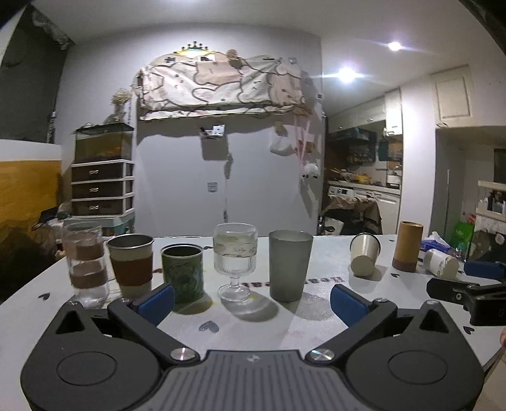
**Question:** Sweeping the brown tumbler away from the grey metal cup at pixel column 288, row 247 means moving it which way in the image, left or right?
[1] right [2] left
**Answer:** [1]

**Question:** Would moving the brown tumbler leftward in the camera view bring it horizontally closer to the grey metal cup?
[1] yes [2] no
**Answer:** [1]

